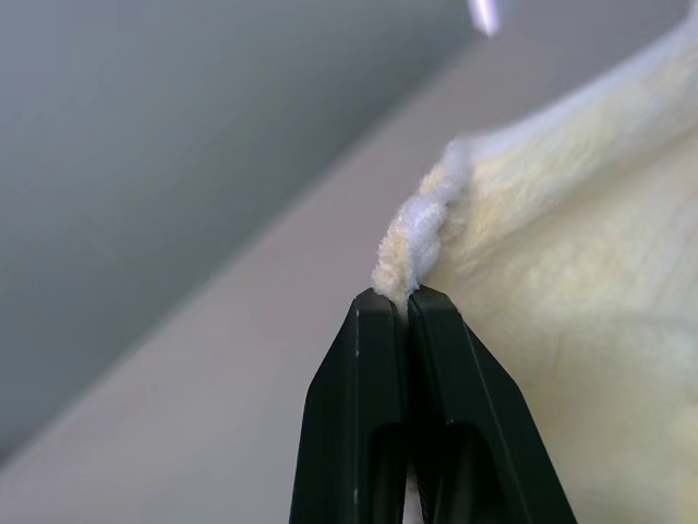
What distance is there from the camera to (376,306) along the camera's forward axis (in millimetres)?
80

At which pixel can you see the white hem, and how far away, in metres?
[413, 243], 0.091 metres

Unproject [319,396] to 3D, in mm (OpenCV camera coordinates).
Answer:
(-5, 21, 67)

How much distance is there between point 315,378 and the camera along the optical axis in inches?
2.79

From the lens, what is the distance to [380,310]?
7.8 cm

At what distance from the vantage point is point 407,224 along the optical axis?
9.3 cm

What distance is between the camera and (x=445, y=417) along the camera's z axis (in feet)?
0.20

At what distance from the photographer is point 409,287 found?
87 mm

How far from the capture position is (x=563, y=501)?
2.23 inches

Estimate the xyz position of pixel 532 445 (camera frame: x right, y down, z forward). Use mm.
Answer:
(26, 26, 60)

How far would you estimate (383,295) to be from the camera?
0.09m
